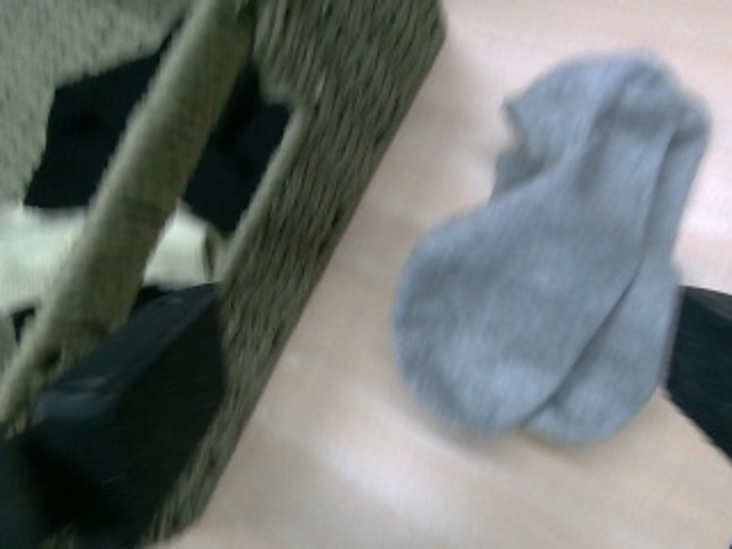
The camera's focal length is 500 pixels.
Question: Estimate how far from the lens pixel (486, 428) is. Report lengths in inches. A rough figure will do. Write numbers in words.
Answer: seven inches

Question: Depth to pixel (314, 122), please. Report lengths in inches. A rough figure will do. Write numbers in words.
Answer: seven inches

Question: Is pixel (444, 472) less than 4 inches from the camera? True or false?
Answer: false

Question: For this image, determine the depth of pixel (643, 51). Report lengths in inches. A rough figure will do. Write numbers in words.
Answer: eight inches

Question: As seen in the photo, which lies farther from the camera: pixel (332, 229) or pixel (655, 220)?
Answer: pixel (332, 229)

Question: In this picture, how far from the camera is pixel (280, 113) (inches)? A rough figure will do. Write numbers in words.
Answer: nine inches

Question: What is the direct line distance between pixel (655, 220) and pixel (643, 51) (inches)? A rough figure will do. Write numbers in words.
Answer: three inches

